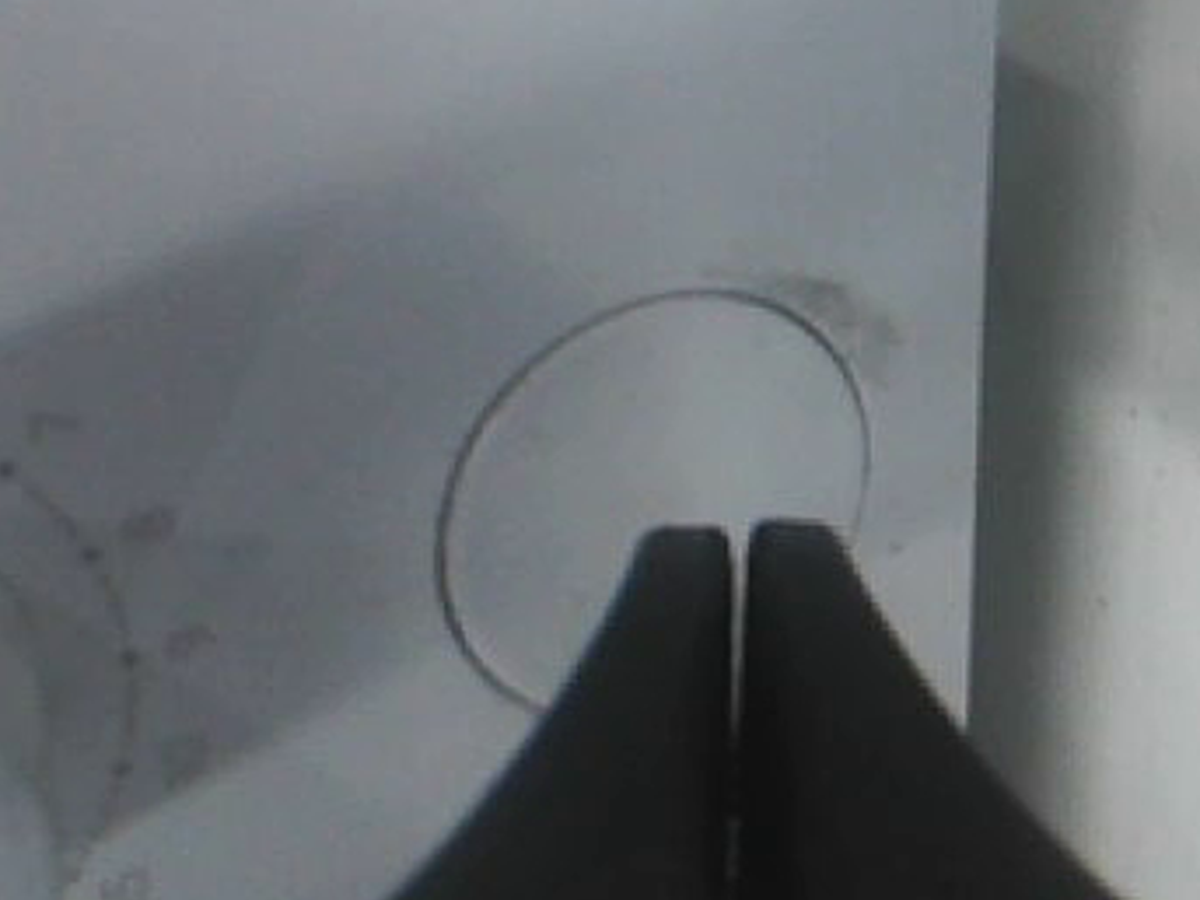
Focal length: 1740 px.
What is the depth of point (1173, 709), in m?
0.156
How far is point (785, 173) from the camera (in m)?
0.129
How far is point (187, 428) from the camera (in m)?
0.115
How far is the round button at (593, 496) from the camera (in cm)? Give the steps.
Real size: about 3.4 cm
Edges: (442, 583), (837, 358)
Apparent size = sqrt((837 - 442)^2 + (583 - 358)^2) = 455 px
Distance from the camera = focal length * real size / apparent size = 1740 * 3.4 / 455 = 13.0 cm
